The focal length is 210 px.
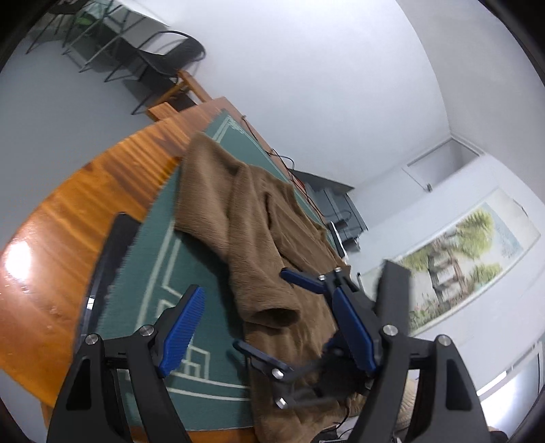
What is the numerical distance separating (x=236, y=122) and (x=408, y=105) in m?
2.328

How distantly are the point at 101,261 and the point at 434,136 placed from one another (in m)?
3.240

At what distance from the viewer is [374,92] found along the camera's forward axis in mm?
1647

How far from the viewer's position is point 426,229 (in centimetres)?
150.6

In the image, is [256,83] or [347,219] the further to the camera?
[347,219]

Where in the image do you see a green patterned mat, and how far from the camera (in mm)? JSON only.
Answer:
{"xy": [163, 259], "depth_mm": 161}

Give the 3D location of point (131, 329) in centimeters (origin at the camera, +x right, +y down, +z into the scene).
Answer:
(-8.9, 6.3, 10.4)

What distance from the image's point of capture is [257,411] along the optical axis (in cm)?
14.6

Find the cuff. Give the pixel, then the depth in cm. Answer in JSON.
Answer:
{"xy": [276, 313], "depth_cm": 21.6}

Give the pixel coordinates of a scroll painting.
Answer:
(463, 259)

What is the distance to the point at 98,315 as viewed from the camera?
0.090 metres

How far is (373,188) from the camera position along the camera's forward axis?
232.6 cm

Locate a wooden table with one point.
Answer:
(67,217)

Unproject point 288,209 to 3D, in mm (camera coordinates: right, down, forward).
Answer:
(53, -59, 546)

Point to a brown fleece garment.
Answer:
(252,239)

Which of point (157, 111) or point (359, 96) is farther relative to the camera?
point (359, 96)

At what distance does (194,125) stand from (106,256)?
0.343 meters

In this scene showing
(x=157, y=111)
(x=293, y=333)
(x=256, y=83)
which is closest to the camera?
(x=293, y=333)

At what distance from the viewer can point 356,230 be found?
82.55 inches

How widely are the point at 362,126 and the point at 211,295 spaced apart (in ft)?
7.913

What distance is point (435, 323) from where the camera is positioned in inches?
42.00

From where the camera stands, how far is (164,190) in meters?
0.202
